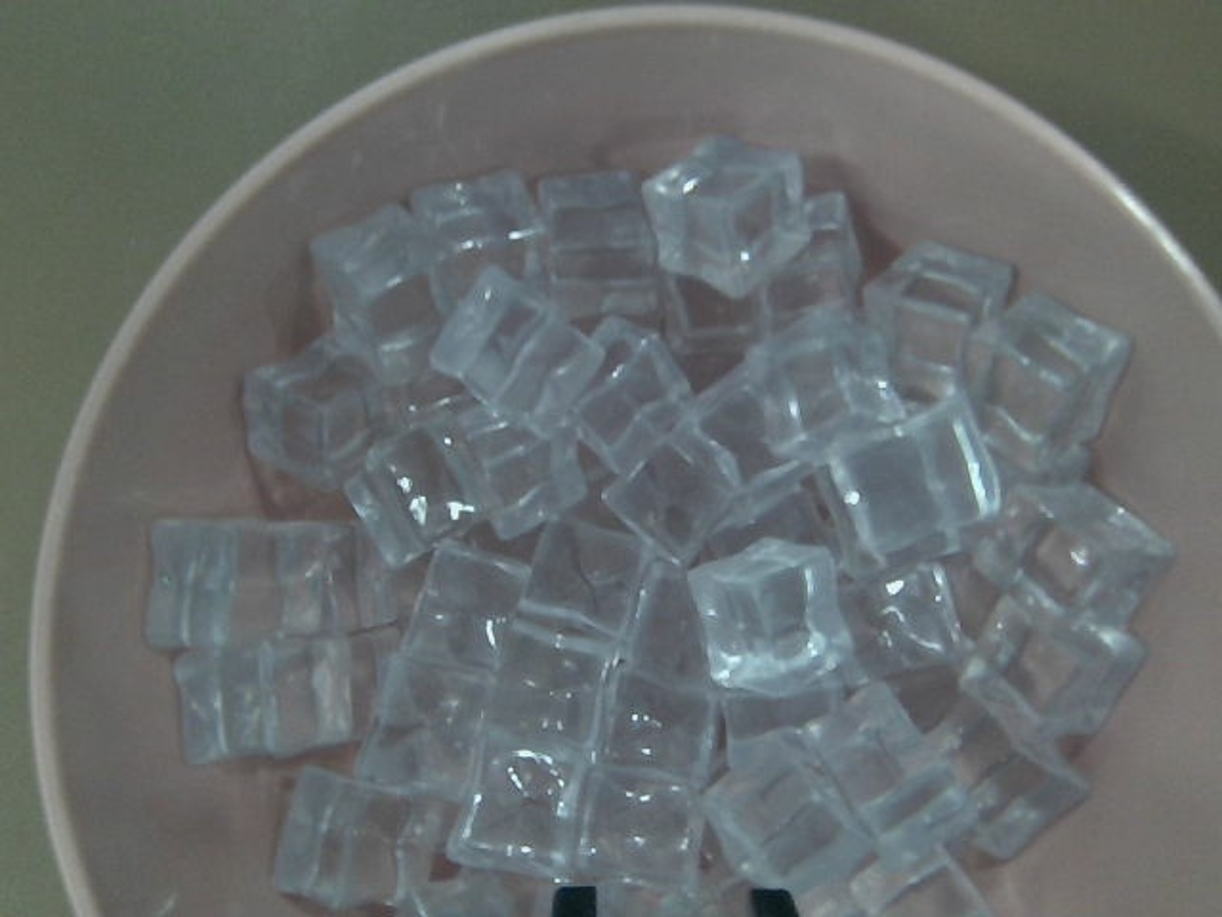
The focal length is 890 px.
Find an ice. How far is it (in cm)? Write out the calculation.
Location: (728, 218)
Edge pixels: (712, 137), (749, 291)
Size in the image = √((749 - 712)² + (291 - 137)²) = 158 px
Actual size ≈ 3.1 cm
Depth = focal length · actual size / size in the image = 890 · 3.1 / 158 = 17.5 cm
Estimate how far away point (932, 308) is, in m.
0.177
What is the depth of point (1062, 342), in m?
0.166
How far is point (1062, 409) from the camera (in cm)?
16.9
